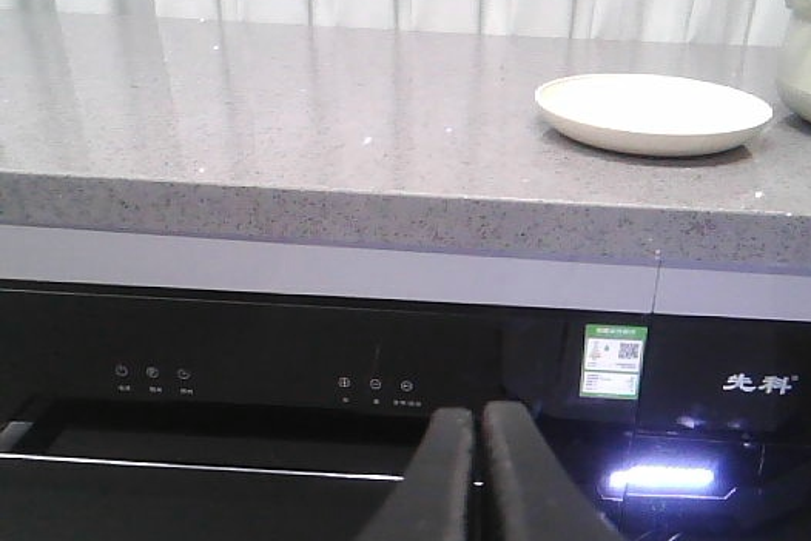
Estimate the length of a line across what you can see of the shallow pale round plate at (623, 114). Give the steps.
Real span ≈ 18.6 cm
Endpoints: (543, 114), (771, 114)
Span in pixels = 771 − 543 = 228 px
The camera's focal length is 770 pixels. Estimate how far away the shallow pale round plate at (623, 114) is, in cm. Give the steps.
Distance from the camera = focal length × real span / span in pixels = 770 × 18.6 / 228 = 62.8 cm
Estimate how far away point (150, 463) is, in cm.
61.1
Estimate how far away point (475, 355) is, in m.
0.581
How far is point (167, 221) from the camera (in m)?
0.539
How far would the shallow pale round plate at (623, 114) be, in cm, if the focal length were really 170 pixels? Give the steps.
Distance from the camera = focal length × real span / span in pixels = 170 × 18.6 / 228 = 13.9 cm
